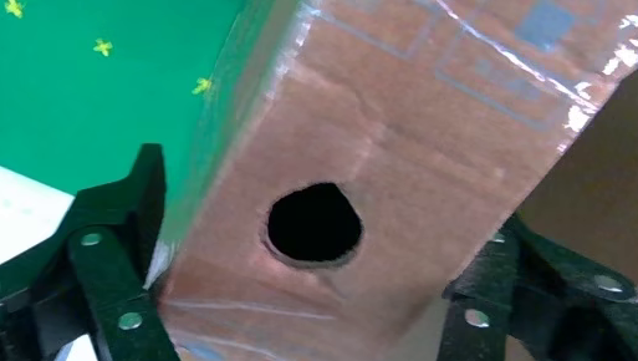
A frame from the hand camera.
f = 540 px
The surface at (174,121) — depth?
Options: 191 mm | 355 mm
355 mm
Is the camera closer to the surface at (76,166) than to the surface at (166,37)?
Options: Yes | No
No
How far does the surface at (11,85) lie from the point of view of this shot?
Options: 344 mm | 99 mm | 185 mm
344 mm
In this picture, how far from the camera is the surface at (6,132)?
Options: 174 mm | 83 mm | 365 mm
365 mm
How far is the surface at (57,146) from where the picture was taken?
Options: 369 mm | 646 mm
369 mm
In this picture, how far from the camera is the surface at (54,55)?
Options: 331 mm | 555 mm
331 mm
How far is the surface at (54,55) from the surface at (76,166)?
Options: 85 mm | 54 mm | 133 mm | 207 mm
85 mm
